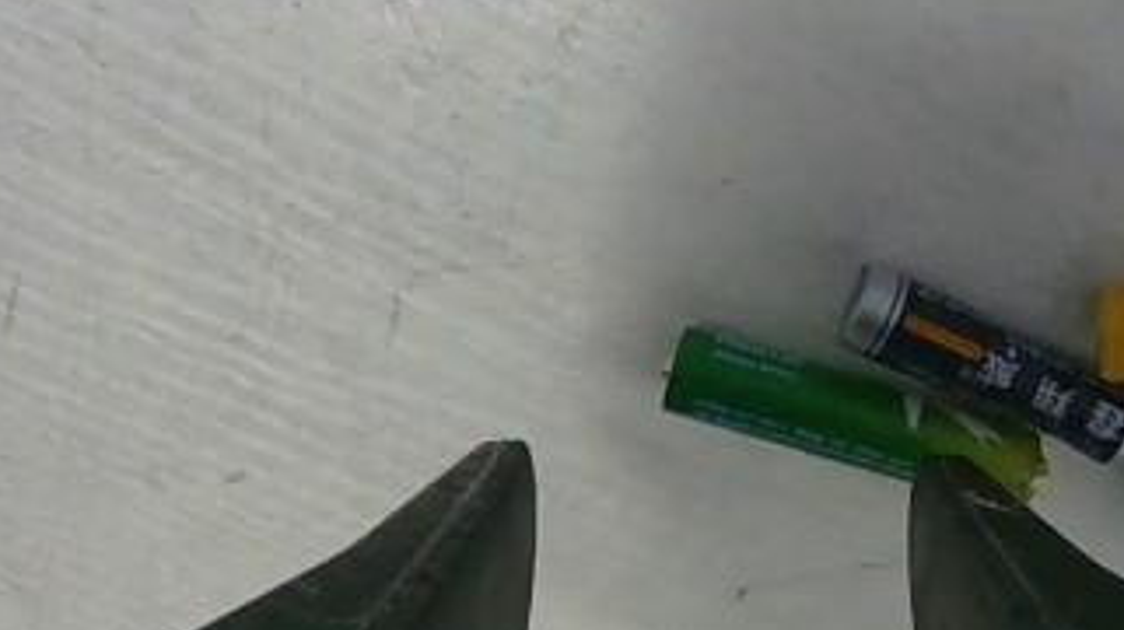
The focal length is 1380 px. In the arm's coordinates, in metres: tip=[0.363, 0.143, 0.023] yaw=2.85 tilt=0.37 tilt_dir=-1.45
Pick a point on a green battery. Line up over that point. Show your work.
Green battery: at (730, 383)
Spot straight below the gripper: (728, 432)
Error right in the picture ≈ -0.001 m
Error up in the picture ≈ 0.006 m
Picture right, in the arm's axes = (cos(yaw), sin(yaw)) = (cos(2.85), sin(2.85)) = (-0.958, 0.287)
Picture up, in the arm's axes = (-sin(yaw), cos(yaw)) = (-0.287, -0.958)
Move = error right * picture right + error up * picture up = -0.001 * (-0.958, 0.287) + 0.006 * (-0.287, -0.958) = (-0.001, -0.006) m
New position = tip + move = (0.363, 0.143) + (-0.001, -0.006) = (0.362, 0.137) m
Distance to move = sqrt((-0.001)^2 + (-0.006)^2) = 0.006 m
Lined up already (within 0.02 m)? 0.006 < 0.02, so yes
